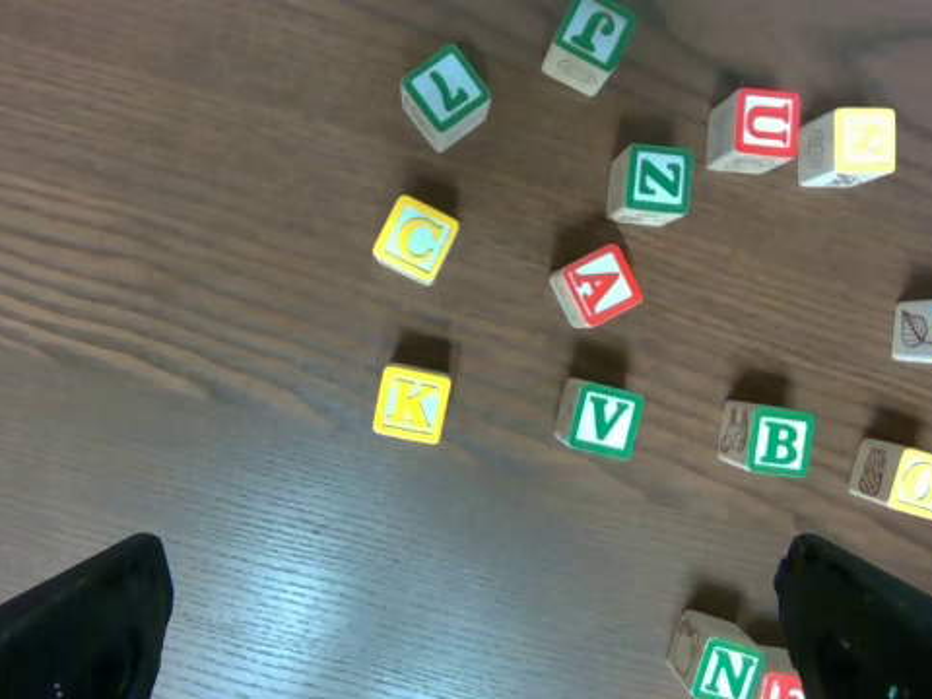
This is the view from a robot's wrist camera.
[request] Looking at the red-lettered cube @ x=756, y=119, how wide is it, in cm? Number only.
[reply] 4.1
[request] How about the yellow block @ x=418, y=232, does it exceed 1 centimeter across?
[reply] Yes
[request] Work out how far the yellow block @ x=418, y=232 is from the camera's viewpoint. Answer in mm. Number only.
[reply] 276
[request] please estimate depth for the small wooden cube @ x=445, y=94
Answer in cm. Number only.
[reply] 27.6
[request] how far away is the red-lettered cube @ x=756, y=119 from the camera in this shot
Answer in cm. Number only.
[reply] 28.6
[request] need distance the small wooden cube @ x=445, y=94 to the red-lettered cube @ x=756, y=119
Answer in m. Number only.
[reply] 0.142
